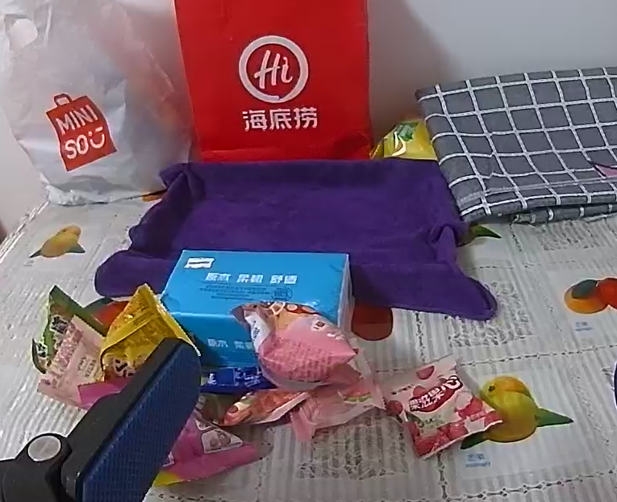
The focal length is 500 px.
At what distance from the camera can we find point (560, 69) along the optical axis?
62.4cm

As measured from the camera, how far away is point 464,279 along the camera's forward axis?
0.42 meters

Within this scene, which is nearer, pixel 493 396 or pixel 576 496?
pixel 576 496

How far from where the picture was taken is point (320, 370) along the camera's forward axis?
0.31 metres

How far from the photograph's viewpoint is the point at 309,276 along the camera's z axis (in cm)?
40.6

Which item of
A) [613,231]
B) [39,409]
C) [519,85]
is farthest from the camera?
[519,85]

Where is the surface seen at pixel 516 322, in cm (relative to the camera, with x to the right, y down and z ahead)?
(18.2, 6.7, 41.2)

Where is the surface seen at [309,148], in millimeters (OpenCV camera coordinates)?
(0, -129, 624)

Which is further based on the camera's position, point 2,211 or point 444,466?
point 2,211

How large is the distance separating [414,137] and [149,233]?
34.8 cm

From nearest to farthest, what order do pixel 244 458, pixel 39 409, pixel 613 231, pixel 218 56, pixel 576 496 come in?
1. pixel 576 496
2. pixel 244 458
3. pixel 39 409
4. pixel 613 231
5. pixel 218 56

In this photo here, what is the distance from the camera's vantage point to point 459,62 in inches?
25.19

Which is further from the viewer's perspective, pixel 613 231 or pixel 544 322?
pixel 613 231

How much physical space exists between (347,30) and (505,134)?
0.24m

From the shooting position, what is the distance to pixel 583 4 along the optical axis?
0.56 m

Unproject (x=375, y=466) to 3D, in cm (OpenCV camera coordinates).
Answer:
(4.1, 15.0, 32.1)

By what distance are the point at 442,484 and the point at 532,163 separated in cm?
41.4

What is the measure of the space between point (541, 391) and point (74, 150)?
612 mm

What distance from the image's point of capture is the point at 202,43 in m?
0.55

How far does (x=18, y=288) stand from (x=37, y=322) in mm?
80

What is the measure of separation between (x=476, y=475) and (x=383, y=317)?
17.4cm

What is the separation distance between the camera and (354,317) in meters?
0.45

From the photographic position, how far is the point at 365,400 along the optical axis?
339mm
